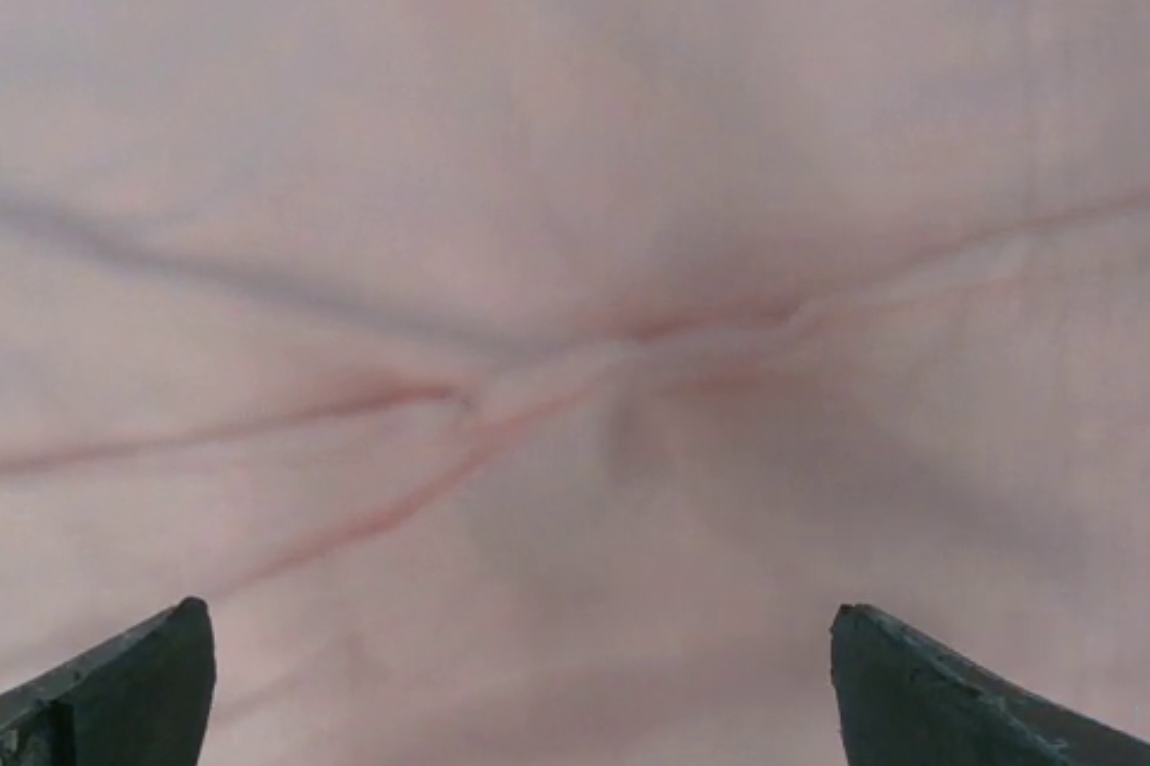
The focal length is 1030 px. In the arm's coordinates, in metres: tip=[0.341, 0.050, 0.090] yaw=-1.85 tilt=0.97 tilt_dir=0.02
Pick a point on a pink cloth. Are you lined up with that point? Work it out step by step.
Pink cloth: at (529, 289)
Where the gripper would land if it went straight down: (657, 598)
Gap right in the image ≈ -0.027 m
Gap up in the image ≈ 0.066 m
Image right, in the arm's axes = (cos(yaw), sin(yaw)) = (cos(-1.85), sin(-1.85)) = (-0.276, -0.961)
Image up, in the arm's axes = (-sin(yaw), cos(yaw)) = (0.961, -0.276)
Move = gap right × image right + gap up × image up = -0.027 × (-0.276, -0.961) + 0.066 × (0.961, -0.276) = (0.071, 0.008) m
New position = tip + move = (0.341, 0.050) + (0.071, 0.008) = (0.412, 0.058) m
Length of the move = √(0.071² + 0.008²) = 0.071 m
Lined up (within 0.02 m)? 0.071 ≥ 0.02, so no
